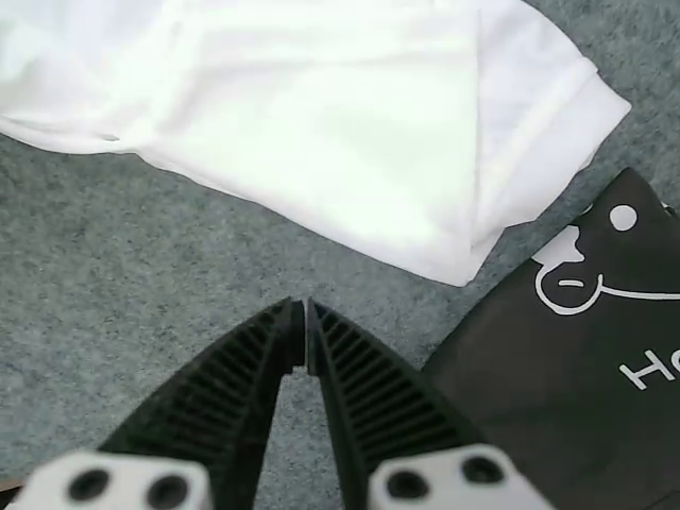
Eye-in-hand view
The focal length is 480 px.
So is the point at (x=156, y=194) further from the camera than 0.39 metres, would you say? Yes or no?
No.

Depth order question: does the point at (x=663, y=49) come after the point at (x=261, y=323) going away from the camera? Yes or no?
Yes.

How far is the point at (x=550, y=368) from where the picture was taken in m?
0.224 metres.

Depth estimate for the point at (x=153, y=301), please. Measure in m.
0.226 metres.

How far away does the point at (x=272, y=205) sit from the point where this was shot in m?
0.209 metres.

